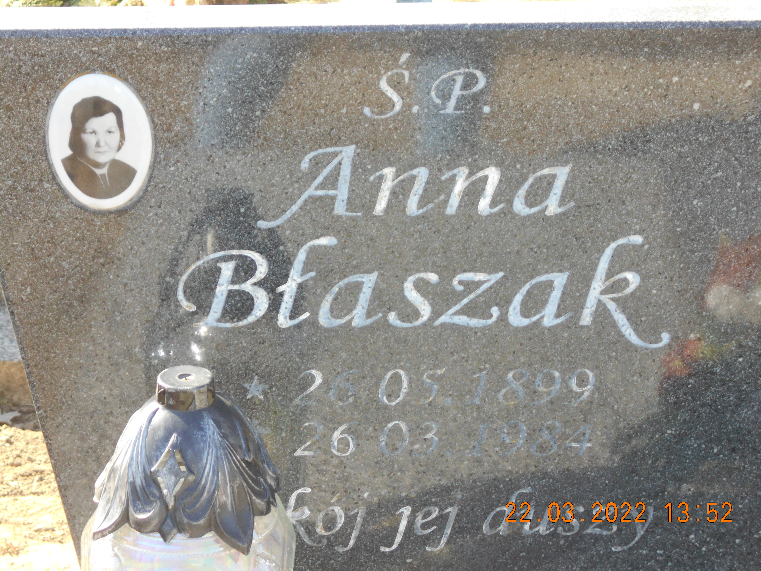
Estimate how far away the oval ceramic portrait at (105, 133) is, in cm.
212.0
